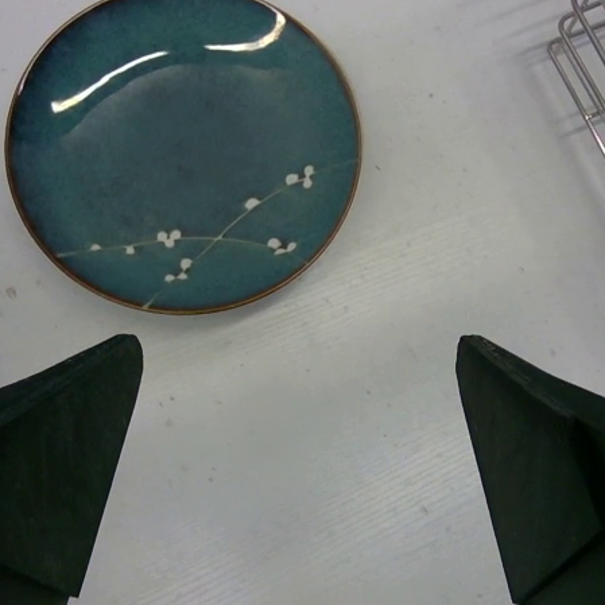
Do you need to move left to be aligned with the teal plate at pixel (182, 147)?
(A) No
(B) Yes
B
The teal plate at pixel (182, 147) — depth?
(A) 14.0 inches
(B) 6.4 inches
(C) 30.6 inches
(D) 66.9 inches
A
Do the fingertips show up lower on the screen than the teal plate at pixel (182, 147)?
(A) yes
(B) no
A
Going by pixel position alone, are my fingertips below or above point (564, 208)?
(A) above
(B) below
B
